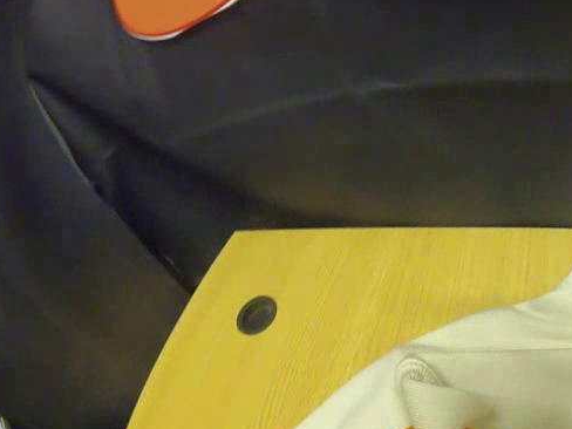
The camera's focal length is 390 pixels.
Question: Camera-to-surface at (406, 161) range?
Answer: 36.4 cm

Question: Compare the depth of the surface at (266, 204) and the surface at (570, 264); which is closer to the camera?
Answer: The surface at (570, 264)

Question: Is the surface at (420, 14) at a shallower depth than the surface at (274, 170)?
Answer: Yep

